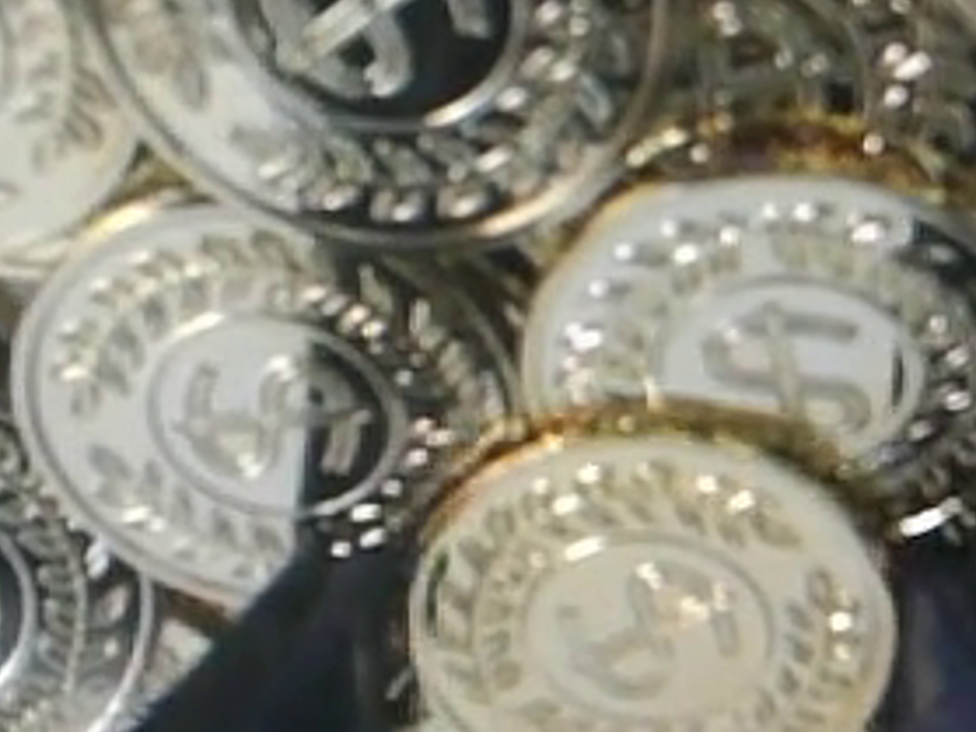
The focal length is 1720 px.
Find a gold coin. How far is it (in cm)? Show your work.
Location: (648, 611)
Endpoints: (411, 619), (893, 619)
Size in pixels = 893 - 411 = 482 px
Actual size ~ 3.2 cm
Distance = focal length * actual size / size in pixels = 1720 * 3.2 / 482 = 11.4 cm
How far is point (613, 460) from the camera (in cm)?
11.0
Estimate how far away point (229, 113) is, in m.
0.103
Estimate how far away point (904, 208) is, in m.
0.101
